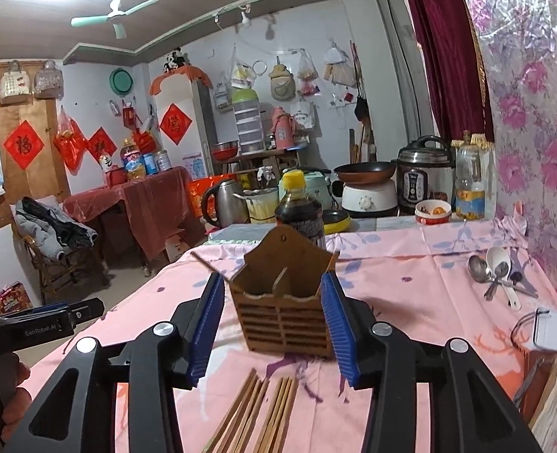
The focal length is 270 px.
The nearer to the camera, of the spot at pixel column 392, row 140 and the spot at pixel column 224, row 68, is the spot at pixel column 392, row 140.
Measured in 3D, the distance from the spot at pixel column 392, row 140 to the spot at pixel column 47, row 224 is 2.90 m.
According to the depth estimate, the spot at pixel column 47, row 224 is 1.42 m from the camera.
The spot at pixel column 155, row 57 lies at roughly 2.53 m from the camera.
